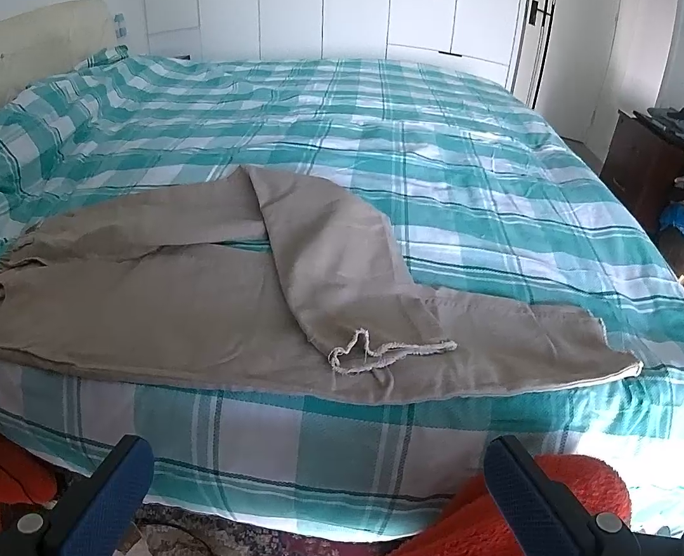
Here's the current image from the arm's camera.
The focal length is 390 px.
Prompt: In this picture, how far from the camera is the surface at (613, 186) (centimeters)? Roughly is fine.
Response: 164 cm

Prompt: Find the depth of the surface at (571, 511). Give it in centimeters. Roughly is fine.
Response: 7 cm

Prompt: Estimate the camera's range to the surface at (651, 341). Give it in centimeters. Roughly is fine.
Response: 43 cm

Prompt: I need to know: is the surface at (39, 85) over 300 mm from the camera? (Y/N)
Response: Y

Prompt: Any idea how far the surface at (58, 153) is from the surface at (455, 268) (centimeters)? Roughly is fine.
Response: 100 cm

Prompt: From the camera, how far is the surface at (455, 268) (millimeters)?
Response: 528 mm

